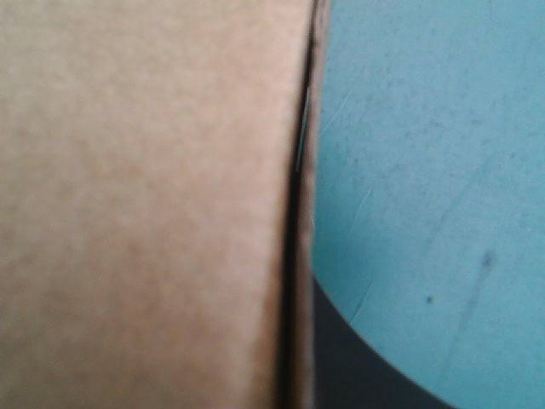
What's the distance to point (380, 216) from the camera position in centimeters? Leave out the unit. Answer: 23.2
Estimate, in the real 3D scene, the distance from point (380, 216) to point (398, 167). Report lengths in centimeters. Leave out the unit. Answer: 2.9
Along the viewing direction, how far away is point (329, 251) in centimeters? Leave out the unit. Answer: 23.5
Tell me how far into the scene point (398, 167) sits, measured from the camera. Report lengths in centimeters. Leave out the unit. Answer: 23.1
Under 50 centimetres from the camera, point (342, 278)? Return a boolean. Answer: true
Looking at this photo, what's the depth of point (340, 155) in centimeters? Leave out the unit. Answer: 23.5
I'm wondering how far point (340, 155) is from point (490, 192). Report lengths in centimeters. Leave out the unit. Answer: 8.1
